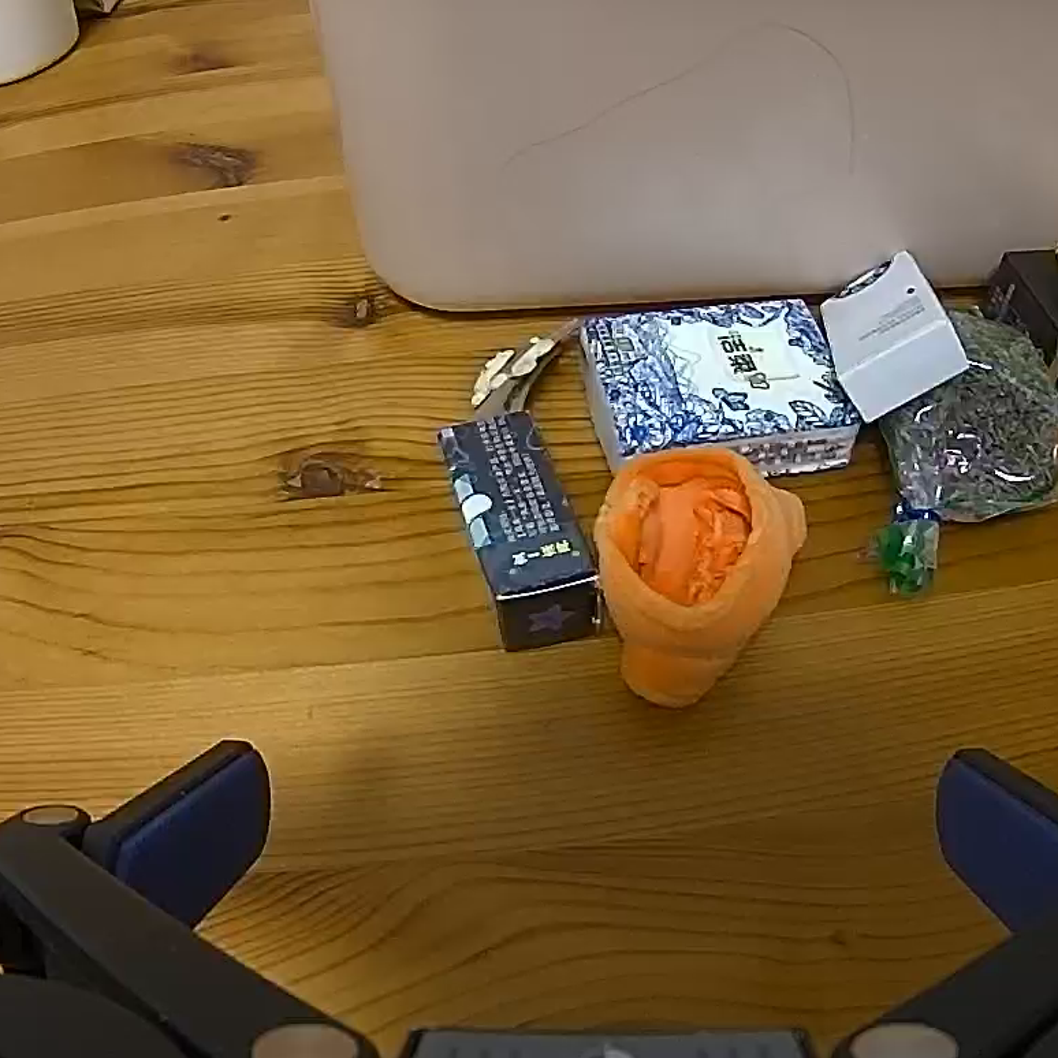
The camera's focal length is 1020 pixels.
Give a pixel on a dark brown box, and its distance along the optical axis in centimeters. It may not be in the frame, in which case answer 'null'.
[1045, 316], 27 centimeters
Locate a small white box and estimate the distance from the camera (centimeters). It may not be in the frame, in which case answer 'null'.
[894, 336], 24 centimeters
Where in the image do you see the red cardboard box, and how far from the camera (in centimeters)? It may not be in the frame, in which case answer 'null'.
null
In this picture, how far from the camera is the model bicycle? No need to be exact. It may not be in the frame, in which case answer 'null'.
null
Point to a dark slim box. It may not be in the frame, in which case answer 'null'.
[518, 535]
